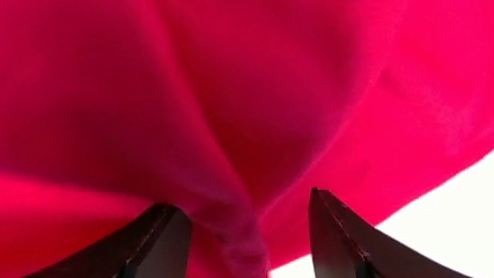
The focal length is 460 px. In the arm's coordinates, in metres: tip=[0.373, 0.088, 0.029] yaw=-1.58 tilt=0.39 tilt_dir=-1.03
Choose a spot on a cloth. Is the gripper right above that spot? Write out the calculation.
Cloth: pixel (214, 37)
Where the gripper would land: (248, 198)
Error right in the picture ~ -0.005 m
Error up in the picture ~ 0.054 m
Picture right, in the arm's axes = (cos(yaw), sin(yaw)) = (cos(-1.58), sin(-1.58)) = (-0.009, -1.000)
Picture up, in the arm's axes = (-sin(yaw), cos(yaw)) = (1.000, -0.009)
Move = error right * picture right + error up * picture up = -0.005 * (-0.009, -1.000) + 0.054 * (1.000, -0.009) = (0.054, 0.005) m
New position = tip + move = (0.373, 0.088) + (0.054, 0.005) = (0.427, 0.093) m
Distance to move = sqrt(0.054**2 + 0.005**2) = 0.054 m
Lined up (within 0.02 m)? 0.054 >= 0.02, so no
